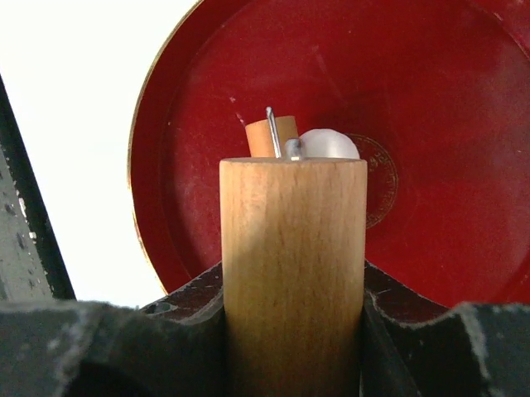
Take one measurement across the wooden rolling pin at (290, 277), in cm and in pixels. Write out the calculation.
Physical span ≈ 3.2 cm
Edge pixels: (223, 277), (363, 277)
Span in pixels = 363 - 223 = 140 px
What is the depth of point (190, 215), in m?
0.272
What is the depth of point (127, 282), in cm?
29.2
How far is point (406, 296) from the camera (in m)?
0.084
